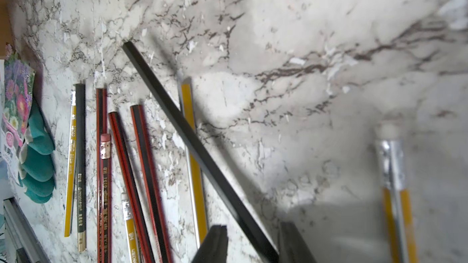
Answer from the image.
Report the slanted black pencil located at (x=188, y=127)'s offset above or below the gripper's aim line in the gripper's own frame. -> 2.8 centimetres up
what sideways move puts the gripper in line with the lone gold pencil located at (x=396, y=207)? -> 4.7 centimetres right
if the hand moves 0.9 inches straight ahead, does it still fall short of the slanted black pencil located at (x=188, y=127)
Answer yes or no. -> Yes
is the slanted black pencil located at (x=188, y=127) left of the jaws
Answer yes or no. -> Yes
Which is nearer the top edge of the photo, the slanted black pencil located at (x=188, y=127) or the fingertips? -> The slanted black pencil located at (x=188, y=127)
